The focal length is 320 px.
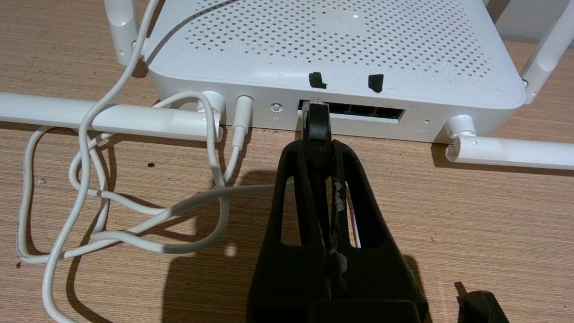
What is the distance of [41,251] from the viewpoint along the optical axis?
0.136 metres

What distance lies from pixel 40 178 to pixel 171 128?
7.1 centimetres

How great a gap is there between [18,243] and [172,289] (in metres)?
0.068

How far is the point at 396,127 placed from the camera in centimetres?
17.5

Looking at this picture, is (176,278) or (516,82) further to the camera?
(516,82)

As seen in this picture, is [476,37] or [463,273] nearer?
[463,273]

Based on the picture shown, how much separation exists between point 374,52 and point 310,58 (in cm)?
3.6

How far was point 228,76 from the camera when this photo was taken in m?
0.154

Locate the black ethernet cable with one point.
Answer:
(316, 124)

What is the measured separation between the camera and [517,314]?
138 mm

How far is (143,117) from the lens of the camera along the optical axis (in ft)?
0.487

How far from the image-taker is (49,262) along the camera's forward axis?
4.72 inches

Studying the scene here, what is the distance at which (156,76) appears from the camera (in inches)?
6.14

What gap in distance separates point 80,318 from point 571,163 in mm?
239

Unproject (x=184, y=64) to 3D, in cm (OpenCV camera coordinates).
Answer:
(-5.1, -4.8, 15.6)

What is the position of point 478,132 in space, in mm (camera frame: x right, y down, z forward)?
(108, -16, 175)

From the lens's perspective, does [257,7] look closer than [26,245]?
No

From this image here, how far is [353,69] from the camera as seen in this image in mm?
162
